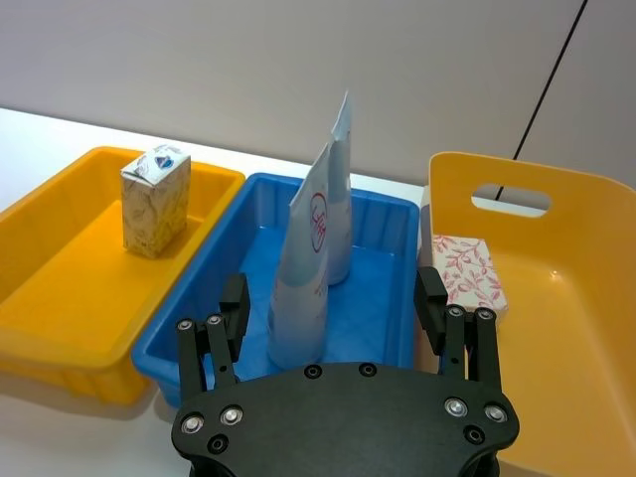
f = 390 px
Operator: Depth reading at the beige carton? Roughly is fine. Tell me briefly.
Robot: I'd estimate 0.34 metres.
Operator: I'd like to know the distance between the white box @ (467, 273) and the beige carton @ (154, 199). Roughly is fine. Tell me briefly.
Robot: Around 0.30 metres, point to point.
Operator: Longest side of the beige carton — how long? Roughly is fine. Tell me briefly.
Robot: I make the beige carton about 0.11 metres.
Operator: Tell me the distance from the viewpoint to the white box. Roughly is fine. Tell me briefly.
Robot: Depth: 0.38 metres.
